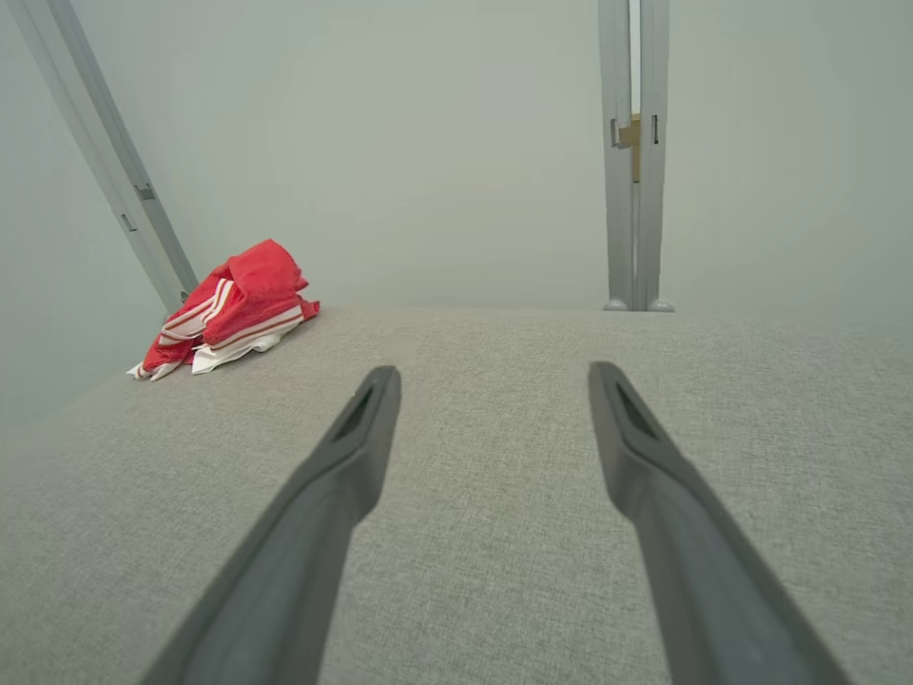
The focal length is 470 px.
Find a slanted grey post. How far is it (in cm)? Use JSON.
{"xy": [110, 144], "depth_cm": 90.4}
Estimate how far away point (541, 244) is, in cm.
74.1
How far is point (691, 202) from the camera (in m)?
0.63
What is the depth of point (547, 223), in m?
0.72
